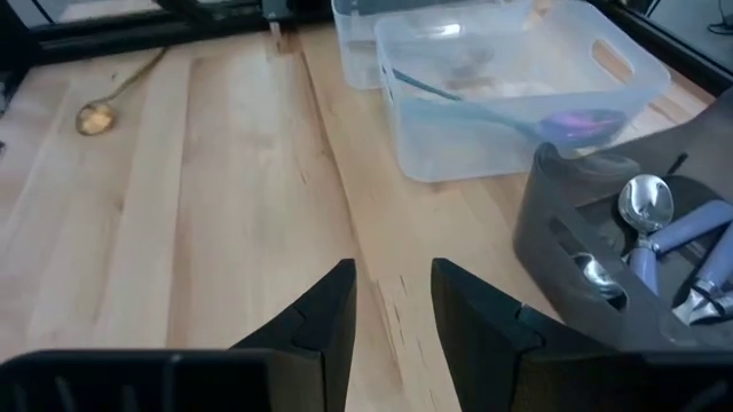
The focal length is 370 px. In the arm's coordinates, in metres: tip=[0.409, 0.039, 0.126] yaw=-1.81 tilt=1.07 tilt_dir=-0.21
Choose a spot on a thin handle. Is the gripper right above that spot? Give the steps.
Thin handle: pixel (711, 215)
Going straight down, the gripper lands at: (394, 395)
Offset right in the picture ≈ 0.238 m
Offset up in the picture ≈ 0.116 m
Picture right, in the arm's axes = (cos(yaw), sin(yaw)) = (cos(-1.81), sin(-1.81)) = (-0.237, -0.972)
Picture up, in the arm's axes = (-sin(yaw), cos(yaw)) = (0.972, -0.237)
Move = offset right × picture right + offset up × picture up = 0.238 × (-0.237, -0.972) + 0.116 × (0.972, -0.237) = (0.056, -0.259) m
Goal = tip + move = (0.409, 0.039) + (0.056, -0.259) = (0.465, -0.220) m
Distance to move = √(0.056² + (-0.259)²) = 0.265 m
Lined up (within 0.02 m)? 0.265 ≥ 0.02, so no
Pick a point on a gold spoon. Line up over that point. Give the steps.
Gold spoon: pixel (95, 116)
Going straight down, the gripper lands at: (394, 395)
Offset right in the picture ≈ -0.296 m
Offset up in the picture ≈ 0.262 m
Picture right, in the arm's axes = (cos(yaw), sin(yaw)) = (cos(-1.81), sin(-1.81)) = (-0.237, -0.972)
Picture up, in the arm's axes = (-sin(yaw), cos(yaw)) = (0.972, -0.237)
Move = offset right × picture right + offset up × picture up = -0.296 × (-0.237, -0.972) + 0.262 × (0.972, -0.237) = (0.325, 0.226) m
Goal = tip + move = (0.409, 0.039) + (0.325, 0.226) = (0.734, 0.265) m
Distance to move = √(0.325² + 0.226²) = 0.396 m
Lined up before moving (within 0.02 m)? 0.396 ≥ 0.02, so no
